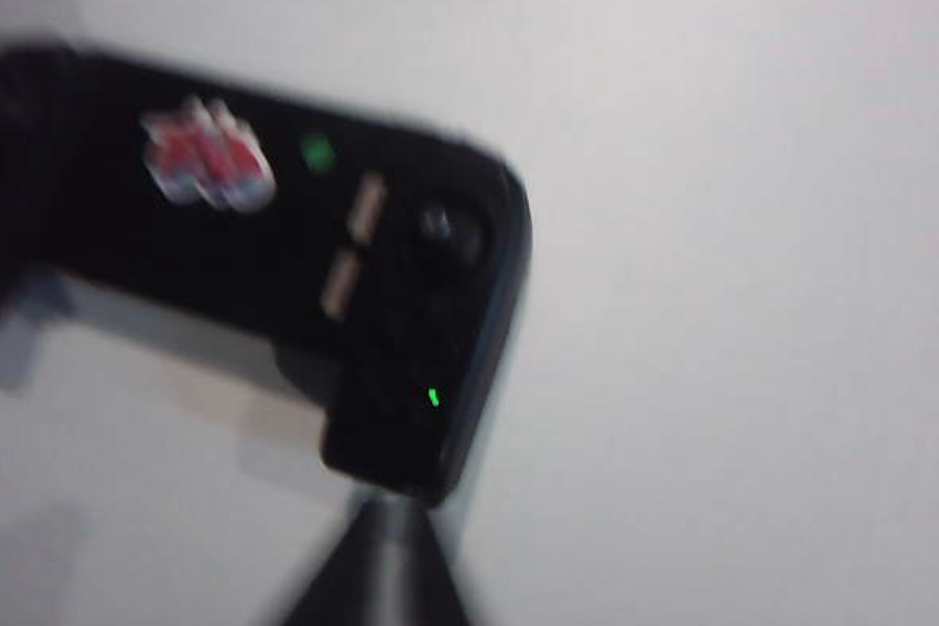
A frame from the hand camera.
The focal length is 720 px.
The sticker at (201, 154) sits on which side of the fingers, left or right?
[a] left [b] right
a
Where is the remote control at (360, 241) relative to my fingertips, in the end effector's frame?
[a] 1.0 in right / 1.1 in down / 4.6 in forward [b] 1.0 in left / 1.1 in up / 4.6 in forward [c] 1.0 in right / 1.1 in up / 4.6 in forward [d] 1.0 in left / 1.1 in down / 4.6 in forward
d
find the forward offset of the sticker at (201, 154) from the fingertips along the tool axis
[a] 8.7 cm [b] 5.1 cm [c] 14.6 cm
c
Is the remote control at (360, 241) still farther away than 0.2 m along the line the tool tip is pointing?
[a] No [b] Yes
a
